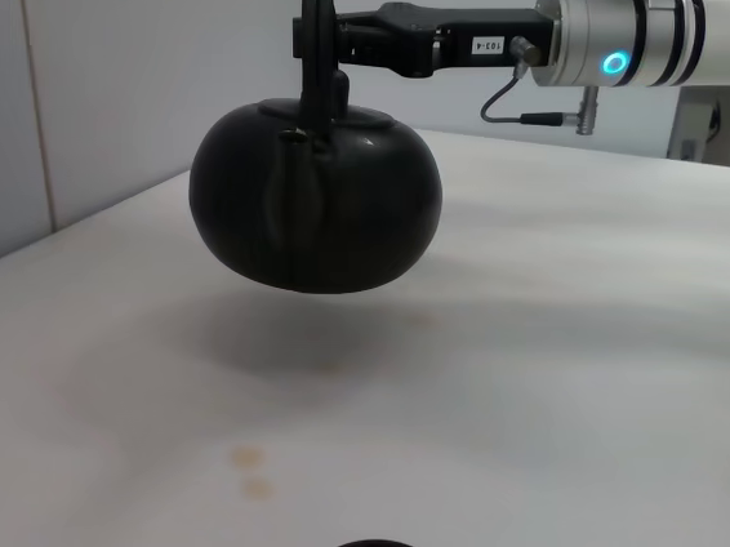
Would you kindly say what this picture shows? The picture shows a robot arm holding a black teapot or kettle above a white surface.
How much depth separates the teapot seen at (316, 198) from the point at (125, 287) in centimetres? 14.3 cm
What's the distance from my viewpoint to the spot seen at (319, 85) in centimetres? 34.7 cm
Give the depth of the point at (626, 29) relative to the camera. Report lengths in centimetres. 40.7 cm
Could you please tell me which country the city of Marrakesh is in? Morocco
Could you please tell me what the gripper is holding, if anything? The black gripper of the robot arm appears to be holding a dark, rounded teapot or kettle by its top.
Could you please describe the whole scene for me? A white and silver robot arm with a glowing blue ring reaches in from the upper right, and a black, rounded teapot or kettle hangs from its dark gripper. Below it is a white surface with a soft shadow and a few faint tan spots. A pale wall stands behind, and the edge of something dark shows at the bottom of the picture.
